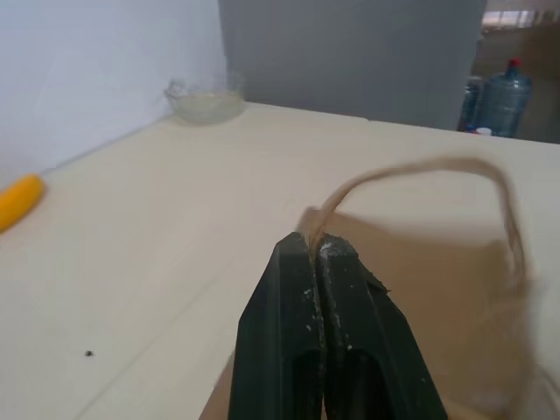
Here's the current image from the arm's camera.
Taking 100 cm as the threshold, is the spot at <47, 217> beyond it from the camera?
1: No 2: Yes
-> 1
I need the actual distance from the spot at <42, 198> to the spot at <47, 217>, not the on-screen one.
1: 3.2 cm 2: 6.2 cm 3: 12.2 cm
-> 2
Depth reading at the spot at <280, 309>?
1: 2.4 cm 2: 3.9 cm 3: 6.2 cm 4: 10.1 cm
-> 3
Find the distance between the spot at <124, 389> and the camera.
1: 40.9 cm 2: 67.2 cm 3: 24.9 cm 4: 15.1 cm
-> 3
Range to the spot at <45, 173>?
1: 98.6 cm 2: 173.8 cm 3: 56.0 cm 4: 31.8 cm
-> 3
